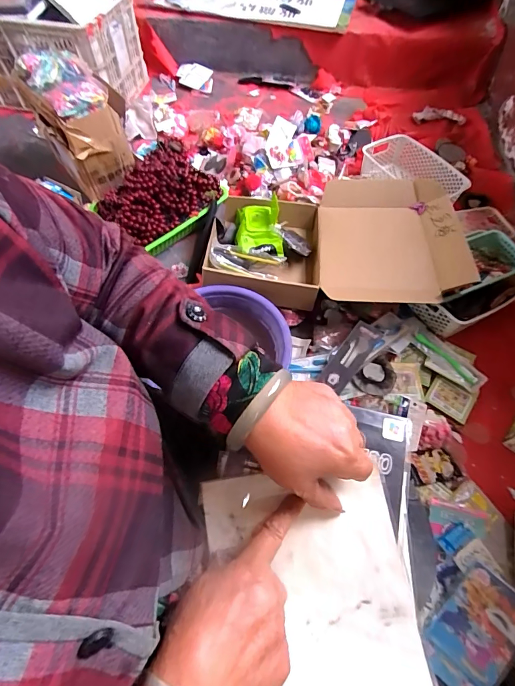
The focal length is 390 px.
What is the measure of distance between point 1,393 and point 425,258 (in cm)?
98.4

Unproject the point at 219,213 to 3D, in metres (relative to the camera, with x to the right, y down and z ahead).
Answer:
(-0.107, -0.376, 1.090)

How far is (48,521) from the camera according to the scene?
188 mm

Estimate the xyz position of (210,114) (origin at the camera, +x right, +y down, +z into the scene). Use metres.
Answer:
(-0.179, -0.881, 1.422)

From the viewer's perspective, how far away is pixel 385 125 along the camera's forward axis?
4.156 feet

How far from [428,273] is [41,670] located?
1014 mm

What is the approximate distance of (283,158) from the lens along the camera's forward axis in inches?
45.02

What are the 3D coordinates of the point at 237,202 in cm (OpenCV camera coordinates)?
(-5.4, -40.2, 107.0)

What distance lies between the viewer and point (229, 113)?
1.415 m

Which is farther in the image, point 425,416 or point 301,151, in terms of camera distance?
point 301,151

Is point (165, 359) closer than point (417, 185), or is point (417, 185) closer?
point (165, 359)

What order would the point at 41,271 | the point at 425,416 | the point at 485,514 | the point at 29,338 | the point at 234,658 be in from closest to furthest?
1. the point at 29,338
2. the point at 41,271
3. the point at 234,658
4. the point at 485,514
5. the point at 425,416

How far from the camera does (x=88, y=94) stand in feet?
3.171

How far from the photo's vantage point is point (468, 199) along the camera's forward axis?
1.166m

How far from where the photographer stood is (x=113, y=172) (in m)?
1.104

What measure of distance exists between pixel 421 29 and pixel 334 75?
348 millimetres

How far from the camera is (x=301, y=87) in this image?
149.9 cm

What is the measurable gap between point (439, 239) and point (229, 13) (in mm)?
1470

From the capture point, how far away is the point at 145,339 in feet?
1.045

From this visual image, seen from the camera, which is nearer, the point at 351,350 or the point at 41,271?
the point at 41,271

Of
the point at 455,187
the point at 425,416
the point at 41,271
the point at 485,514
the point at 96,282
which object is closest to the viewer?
the point at 41,271

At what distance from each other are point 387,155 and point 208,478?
3.953 ft

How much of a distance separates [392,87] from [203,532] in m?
1.740
